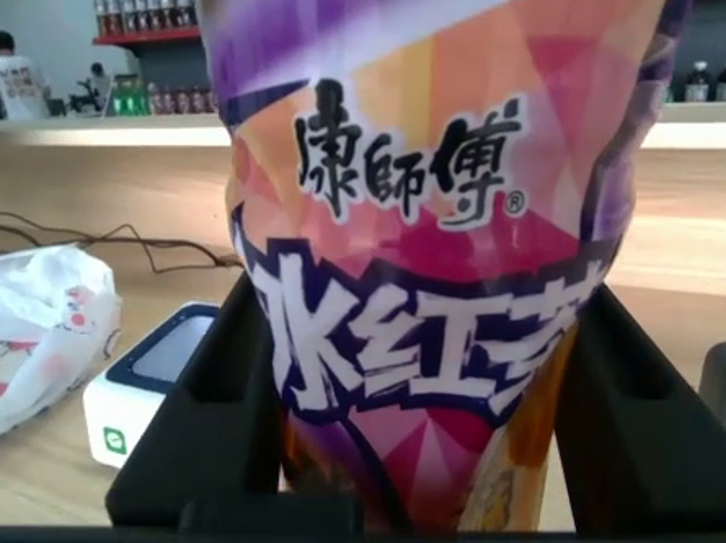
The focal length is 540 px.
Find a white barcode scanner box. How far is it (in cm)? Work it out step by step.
Pixel: (123, 398)
Endpoints: (89, 450), (176, 310)
Span in the image = √((176 − 89)² + (450 − 310)²) = 165 px
Actual span ≈ 10.4 cm
Depth = focal length × actual span ÷ span in the image = 540 × 10.4 ÷ 165 = 34.0 cm
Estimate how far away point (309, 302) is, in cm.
7.1
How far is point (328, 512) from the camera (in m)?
0.06
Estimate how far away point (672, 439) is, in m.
0.07
